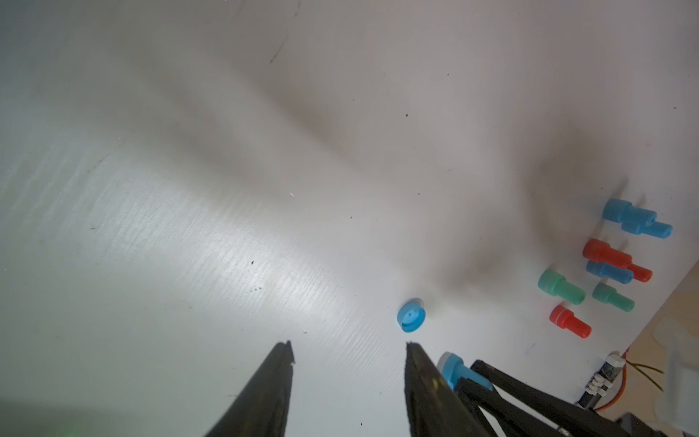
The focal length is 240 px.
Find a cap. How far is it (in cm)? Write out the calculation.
Position in the image: (410, 316)
Edge pixels: (398, 324), (423, 308)
Span in pixels = sqrt((423 - 398)^2 + (324 - 308)^2) = 30 px
True span: about 2.7 cm
Distance = focal length * true span / span in pixels = 240 * 2.7 / 30 = 21.6 cm
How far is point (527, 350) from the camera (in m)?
0.354
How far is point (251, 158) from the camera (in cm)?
13.7
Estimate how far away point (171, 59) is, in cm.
11.2
